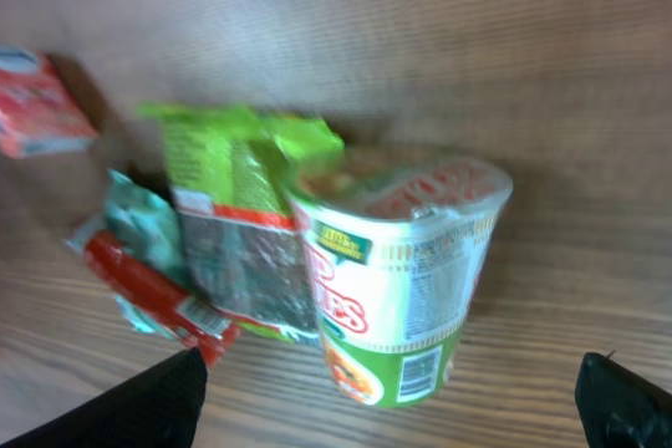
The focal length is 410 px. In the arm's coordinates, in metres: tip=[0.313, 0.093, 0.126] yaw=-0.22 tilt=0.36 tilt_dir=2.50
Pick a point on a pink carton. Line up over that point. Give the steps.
Pink carton: at (44, 126)
Spot straight below the gripper: (446, 272)
Error right in the picture ≈ -0.286 m
Error up in the picture ≈ 0.048 m
Picture right, in the arm's axes = (cos(yaw), sin(yaw)) = (cos(-0.22), sin(-0.22)) = (0.976, -0.218)
Picture up, in the arm's axes = (-sin(yaw), cos(yaw)) = (0.218, 0.976)
Move = error right · picture right + error up · picture up = -0.286 · (0.976, -0.218) + 0.048 · (0.218, 0.976) = (-0.269, 0.109) m
Goal = tip + move = (0.313, 0.093) + (-0.269, 0.109) = (0.044, 0.202) m
Distance to move = √((-0.269)² + 0.109²) = 0.290 m
Lined up before moving (within 0.02 m)? 0.290 ≥ 0.02, so no
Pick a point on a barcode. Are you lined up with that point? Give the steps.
Barcode: at (421, 365)
Spot straight below the gripper: (446, 272)
Error right in the picture ≈ -0.012 m
Error up in the picture ≈ -0.050 m
Picture right, in the arm's axes = (cos(yaw), sin(yaw)) = (cos(-0.22), sin(-0.22)) = (0.976, -0.218)
Picture up, in the arm's axes = (-sin(yaw), cos(yaw)) = (0.218, 0.976)
Move = error right · picture right + error up · picture up = -0.012 · (0.976, -0.218) + (-0.050) · (0.218, 0.976) = (-0.023, -0.046) m
Goal = tip + move = (0.313, 0.093) + (-0.023, -0.046) = (0.290, 0.047) m
Distance to move = √((-0.023)² + (-0.046)²) = 0.051 m
Lined up (within 0.02 m)? 0.051 ≥ 0.02, so no
